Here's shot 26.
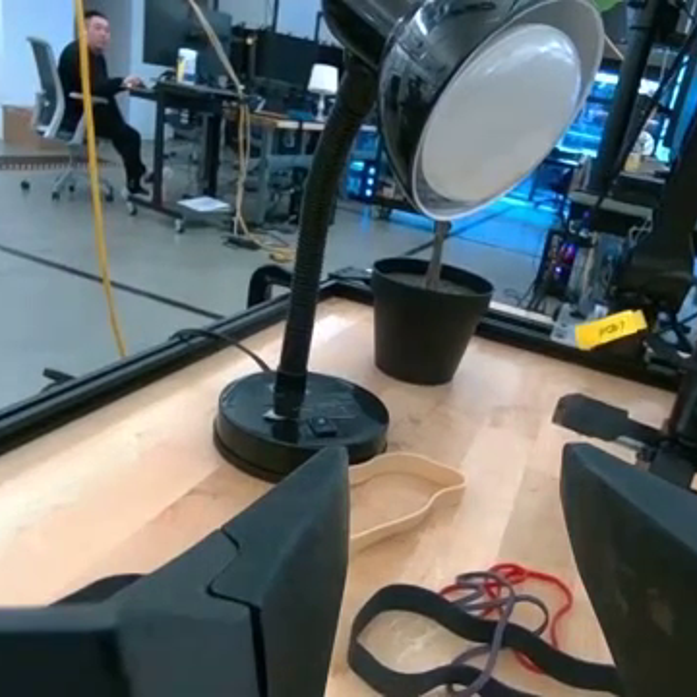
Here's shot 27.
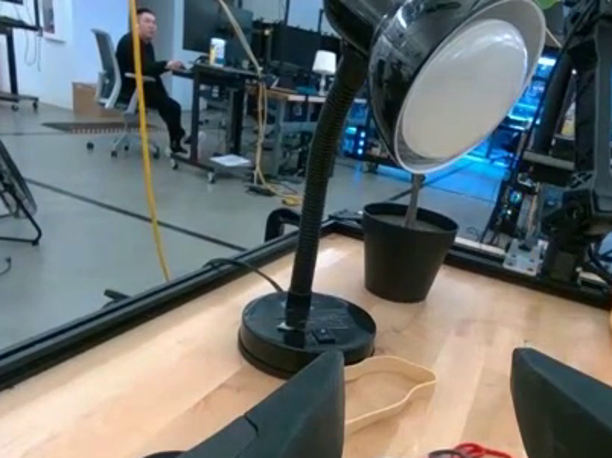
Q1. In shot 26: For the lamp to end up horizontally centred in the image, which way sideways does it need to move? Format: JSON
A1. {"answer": "left"}

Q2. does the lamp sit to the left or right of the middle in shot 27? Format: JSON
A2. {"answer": "right"}

